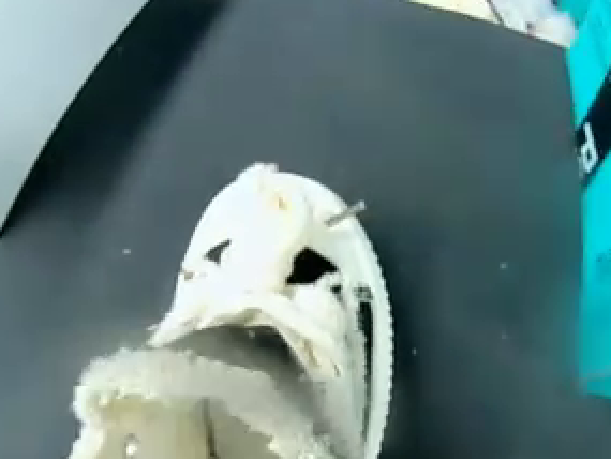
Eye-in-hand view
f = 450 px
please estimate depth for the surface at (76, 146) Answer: 11.5 inches.
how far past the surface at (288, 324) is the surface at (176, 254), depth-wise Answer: 4.4 inches.
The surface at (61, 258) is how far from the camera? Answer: 9.9 inches.
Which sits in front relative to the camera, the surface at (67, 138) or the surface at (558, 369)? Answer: The surface at (558, 369).
